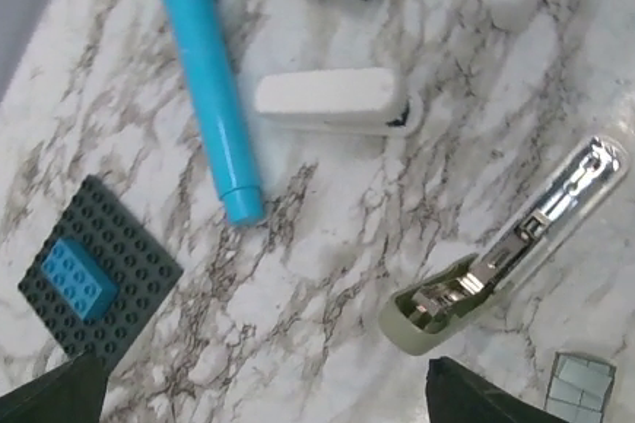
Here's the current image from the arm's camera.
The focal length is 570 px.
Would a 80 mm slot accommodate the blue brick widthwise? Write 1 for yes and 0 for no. 1
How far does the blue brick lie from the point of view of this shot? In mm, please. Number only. 452
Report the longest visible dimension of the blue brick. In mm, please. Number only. 70
